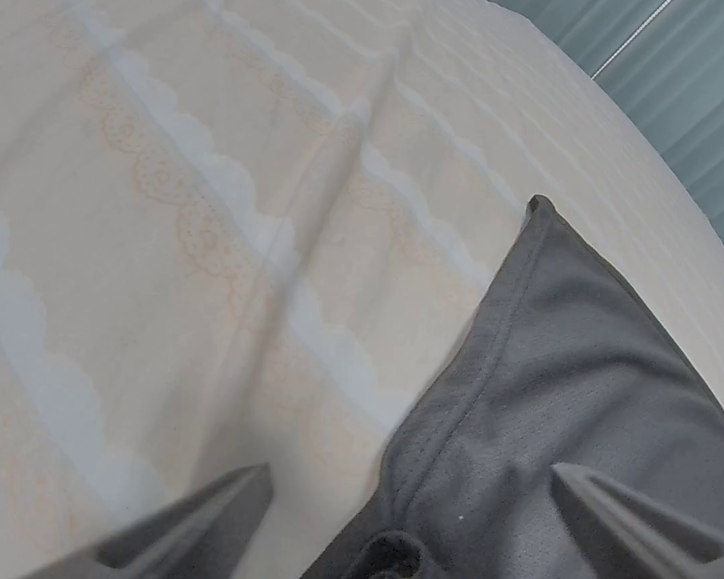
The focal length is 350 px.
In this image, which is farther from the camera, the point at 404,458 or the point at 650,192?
the point at 650,192

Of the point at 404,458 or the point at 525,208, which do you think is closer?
the point at 404,458

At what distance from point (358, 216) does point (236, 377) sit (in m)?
0.078

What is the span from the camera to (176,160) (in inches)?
4.52

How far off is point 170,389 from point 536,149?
0.302 m

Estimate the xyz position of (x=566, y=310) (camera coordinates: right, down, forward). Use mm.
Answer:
(104, 10, 160)

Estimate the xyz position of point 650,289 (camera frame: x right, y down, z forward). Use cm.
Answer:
(25.0, -0.2, 24.5)

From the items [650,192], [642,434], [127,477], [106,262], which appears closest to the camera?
[127,477]

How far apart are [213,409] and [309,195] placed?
83mm

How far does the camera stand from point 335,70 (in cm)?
19.0

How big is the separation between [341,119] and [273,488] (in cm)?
15.6

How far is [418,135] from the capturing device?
0.189 metres

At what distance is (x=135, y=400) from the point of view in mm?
77

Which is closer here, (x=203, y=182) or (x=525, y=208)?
(x=203, y=182)

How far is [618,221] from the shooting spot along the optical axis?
28.3 cm

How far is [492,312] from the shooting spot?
14.0 centimetres

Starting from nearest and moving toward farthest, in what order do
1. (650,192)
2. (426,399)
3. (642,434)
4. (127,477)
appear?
(127,477)
(426,399)
(642,434)
(650,192)

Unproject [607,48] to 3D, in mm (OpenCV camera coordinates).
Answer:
(891, -932, 968)

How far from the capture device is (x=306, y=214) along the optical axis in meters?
0.126

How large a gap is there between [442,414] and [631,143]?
799 mm

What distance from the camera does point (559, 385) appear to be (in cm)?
13.2

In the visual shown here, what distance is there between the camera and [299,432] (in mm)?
91

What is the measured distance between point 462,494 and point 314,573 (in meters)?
0.049
